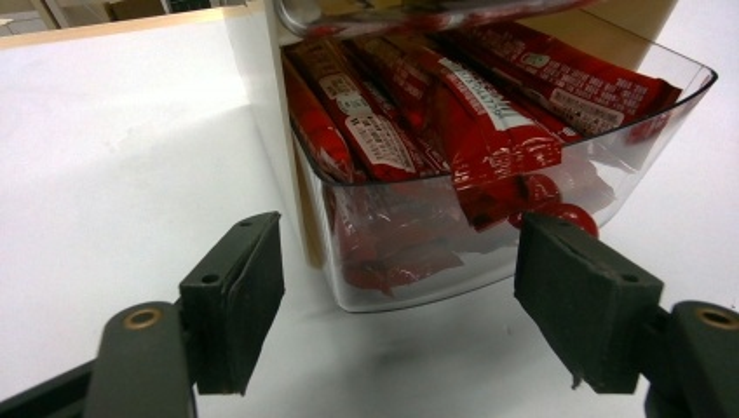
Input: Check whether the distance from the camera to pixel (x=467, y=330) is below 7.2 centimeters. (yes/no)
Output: no
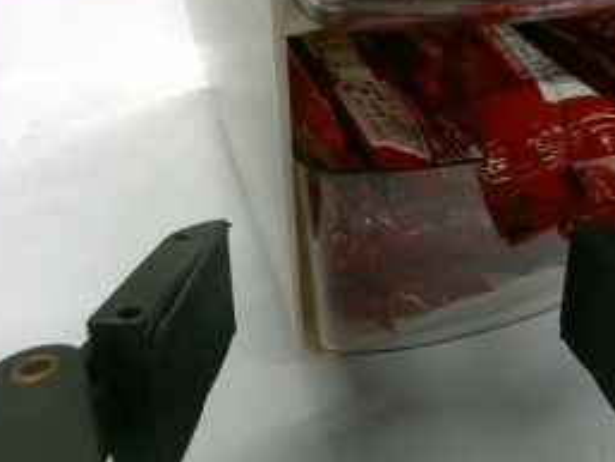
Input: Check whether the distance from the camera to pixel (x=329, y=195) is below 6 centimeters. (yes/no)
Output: no
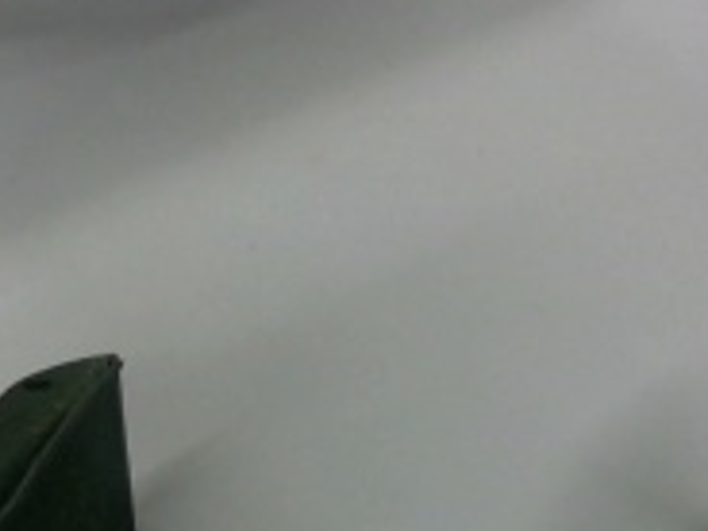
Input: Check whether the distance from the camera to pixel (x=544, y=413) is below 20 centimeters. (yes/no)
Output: yes
